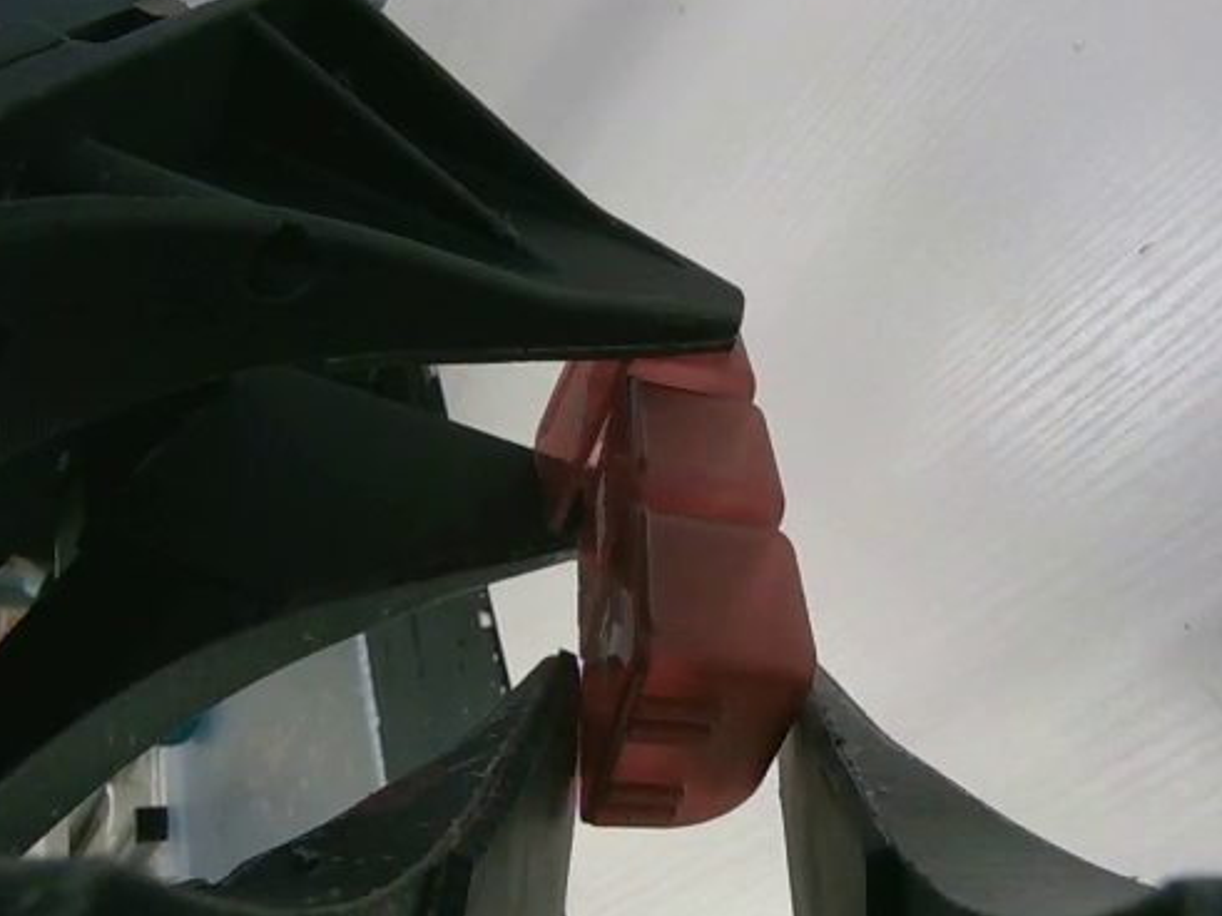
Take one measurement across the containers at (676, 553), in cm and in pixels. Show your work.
Physical span: about 6.9 cm
Edge pixels: (653, 360), (708, 819)
Span in pixels = sqrt((708 - 653)^2 + (819 - 360)^2) = 462 px
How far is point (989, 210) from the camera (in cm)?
26.2
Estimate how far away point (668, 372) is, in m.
0.151
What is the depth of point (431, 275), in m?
0.114
